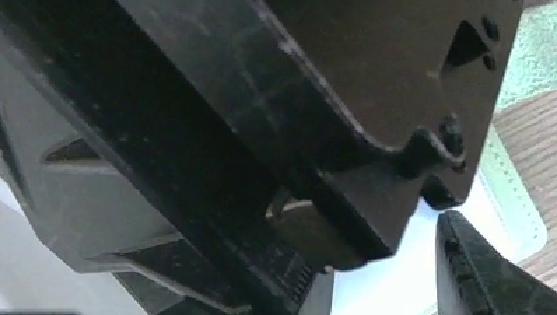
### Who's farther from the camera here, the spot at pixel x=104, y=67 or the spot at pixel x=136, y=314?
spot at pixel x=136, y=314

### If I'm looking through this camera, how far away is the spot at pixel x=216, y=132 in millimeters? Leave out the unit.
63

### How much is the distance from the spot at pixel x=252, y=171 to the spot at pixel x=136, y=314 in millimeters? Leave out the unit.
111

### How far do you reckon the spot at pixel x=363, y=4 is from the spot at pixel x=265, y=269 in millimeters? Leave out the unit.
31

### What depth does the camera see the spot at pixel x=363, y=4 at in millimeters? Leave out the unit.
48

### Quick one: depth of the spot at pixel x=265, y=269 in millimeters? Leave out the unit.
67

